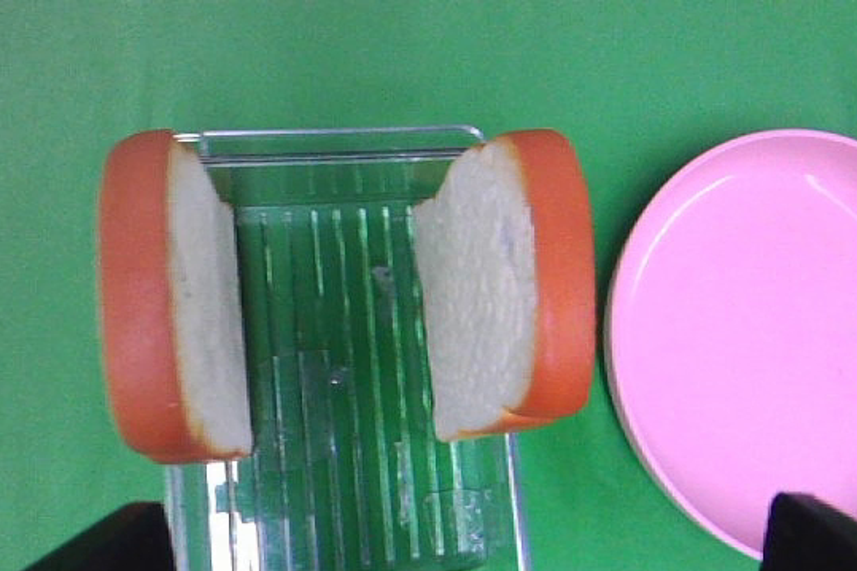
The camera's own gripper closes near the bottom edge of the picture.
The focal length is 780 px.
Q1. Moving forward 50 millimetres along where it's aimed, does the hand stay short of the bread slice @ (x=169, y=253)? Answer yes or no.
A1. yes

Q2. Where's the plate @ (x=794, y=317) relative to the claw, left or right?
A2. right

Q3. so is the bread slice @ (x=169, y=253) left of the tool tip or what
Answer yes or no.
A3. yes

